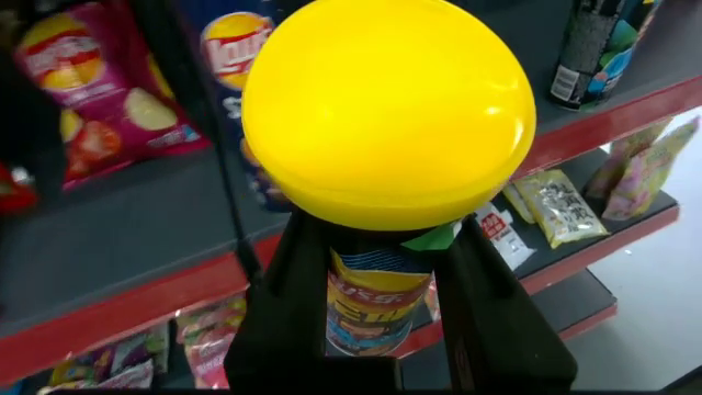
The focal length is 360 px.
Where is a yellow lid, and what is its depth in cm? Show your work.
Position in the image: (388, 109)
Opposite edges: (242, 115), (534, 115)
Size in pixels = 534 - 242 = 292 px
Physical size: about 5.7 cm
Distance from the camera = focal length * physical size / size in pixels = 360 * 5.7 / 292 = 7.0 cm
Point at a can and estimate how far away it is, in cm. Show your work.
Position in the image: (608, 23)
Opposite edges: (566, 29), (628, 61)
Size in pixels = sqrt((628 - 566)^2 + (61 - 29)^2) = 70 px
Physical size: about 7.2 cm
Distance from the camera = focal length * physical size / size in pixels = 360 * 7.2 / 70 = 37.0 cm
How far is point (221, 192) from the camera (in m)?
0.370
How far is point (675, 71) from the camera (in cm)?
42.3
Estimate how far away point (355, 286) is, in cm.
10.0
